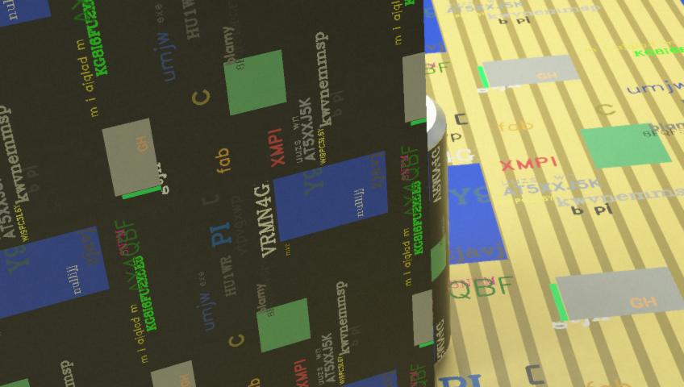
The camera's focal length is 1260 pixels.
> Camera-to-point <442, 243> range? Round it.
0.53 m.
> Which is at less depth: point <446, 255> or point <291, 320>?
Point <291, 320>.
> At what distance from the camera does point <51, 322> appear? Round it.
0.40 m.
